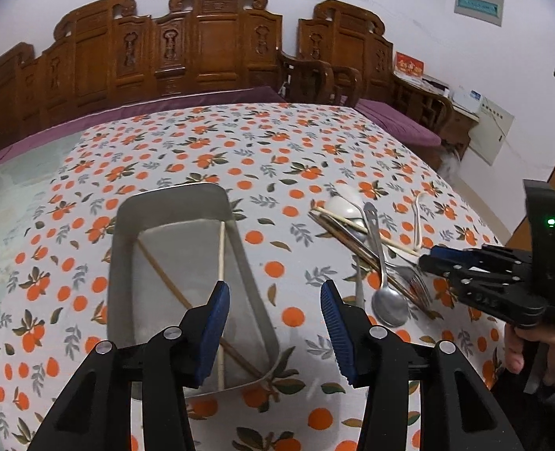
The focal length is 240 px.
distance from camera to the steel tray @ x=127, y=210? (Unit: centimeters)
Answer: 22.8 cm.
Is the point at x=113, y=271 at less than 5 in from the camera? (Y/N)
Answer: N.
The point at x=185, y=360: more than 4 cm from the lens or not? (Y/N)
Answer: Y.
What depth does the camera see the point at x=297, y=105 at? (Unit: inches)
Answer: 26.0 in.
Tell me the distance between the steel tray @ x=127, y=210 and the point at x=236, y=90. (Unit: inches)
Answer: 44.5 in.
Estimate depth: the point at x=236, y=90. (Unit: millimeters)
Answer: 1116 mm.
